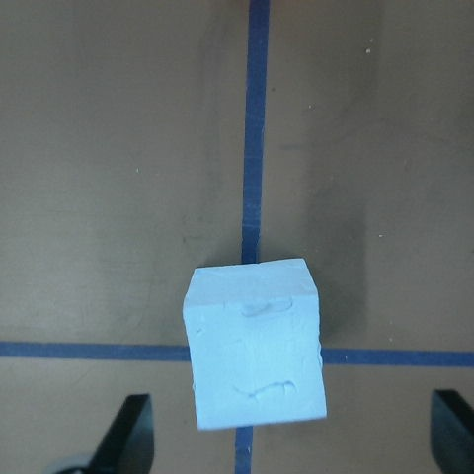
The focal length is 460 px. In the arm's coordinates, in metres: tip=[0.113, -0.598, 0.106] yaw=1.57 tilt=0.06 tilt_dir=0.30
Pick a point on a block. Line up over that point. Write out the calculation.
Block: pixel (249, 315)
Spot straight below the gripper: (279, 351)
Error right in the image ≈ -0.013 m
Error up in the image ≈ 0.018 m
Image right, in the arm's axes = (cos(yaw), sin(yaw)) = (cos(1.57), sin(1.57)) = (0.001, 1.000)
Image up, in the arm's axes = (-sin(yaw), cos(yaw)) = (-1.000, 0.001)
Move = error right × image right + error up × image up = -0.013 × (0.001, 1.000) + 0.018 × (-1.000, 0.001) = (-0.018, -0.013) m
Goal = tip + move = (0.113, -0.598) + (-0.018, -0.013) = (0.095, -0.611) m
Distance to move = √((-0.018)² + (-0.013)²) = 0.022 m
Already lined up (within 0.02 m)? 0.022 ≥ 0.02, so no
